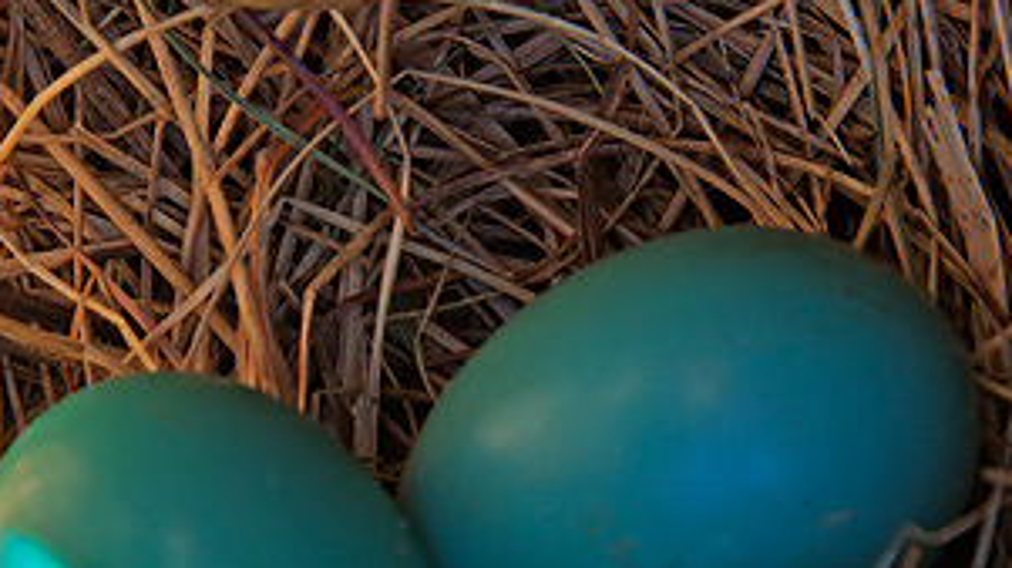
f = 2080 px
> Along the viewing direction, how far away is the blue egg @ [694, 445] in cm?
about 9.9 cm
